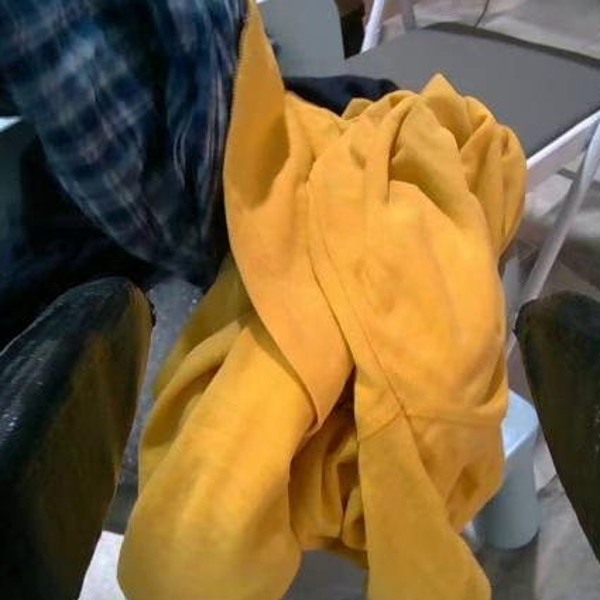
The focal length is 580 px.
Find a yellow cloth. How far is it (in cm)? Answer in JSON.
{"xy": [329, 411], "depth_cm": 22.4}
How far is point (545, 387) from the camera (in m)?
0.093
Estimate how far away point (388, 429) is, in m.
0.217
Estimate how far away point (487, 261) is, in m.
0.258
